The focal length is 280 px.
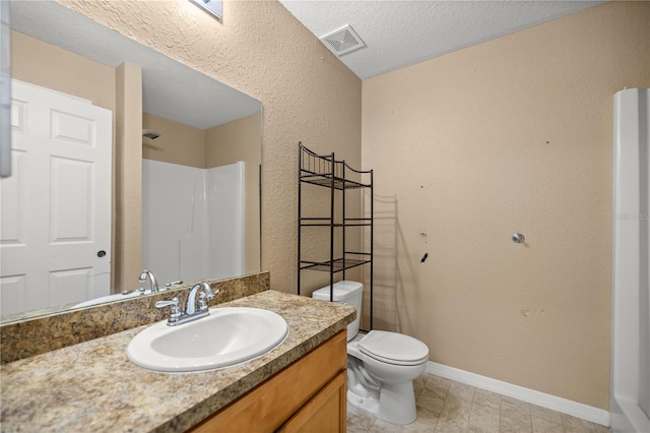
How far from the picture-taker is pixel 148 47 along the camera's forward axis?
3.42 ft

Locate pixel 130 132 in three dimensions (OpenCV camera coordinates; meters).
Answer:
(-0.68, -0.29, 0.98)

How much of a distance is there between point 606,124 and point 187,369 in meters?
2.34

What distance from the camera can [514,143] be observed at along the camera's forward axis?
6.05 ft

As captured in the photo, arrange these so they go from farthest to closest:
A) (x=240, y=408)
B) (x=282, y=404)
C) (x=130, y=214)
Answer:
(x=130, y=214) → (x=282, y=404) → (x=240, y=408)

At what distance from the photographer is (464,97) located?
6.57ft

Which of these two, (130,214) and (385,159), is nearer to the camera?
(130,214)

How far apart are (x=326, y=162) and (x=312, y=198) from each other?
0.33 metres

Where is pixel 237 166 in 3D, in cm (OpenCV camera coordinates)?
(-43, -25, 137)

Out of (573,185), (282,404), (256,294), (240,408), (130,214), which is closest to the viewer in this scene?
(240,408)

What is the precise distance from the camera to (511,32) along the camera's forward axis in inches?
72.6

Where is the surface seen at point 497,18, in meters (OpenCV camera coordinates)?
(1.06, -1.22, 1.72)

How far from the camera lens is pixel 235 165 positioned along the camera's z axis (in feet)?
4.46

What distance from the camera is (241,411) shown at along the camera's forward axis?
2.14 feet

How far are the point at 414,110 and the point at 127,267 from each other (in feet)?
6.94

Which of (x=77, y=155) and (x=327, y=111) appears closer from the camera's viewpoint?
(x=77, y=155)

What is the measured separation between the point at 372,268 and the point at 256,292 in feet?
3.70

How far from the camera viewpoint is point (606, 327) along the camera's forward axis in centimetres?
159

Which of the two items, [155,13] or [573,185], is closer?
[155,13]

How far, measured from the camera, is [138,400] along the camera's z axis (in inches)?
21.8

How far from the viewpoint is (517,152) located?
1.83 metres

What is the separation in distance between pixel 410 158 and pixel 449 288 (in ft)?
3.37

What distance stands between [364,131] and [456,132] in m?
0.76
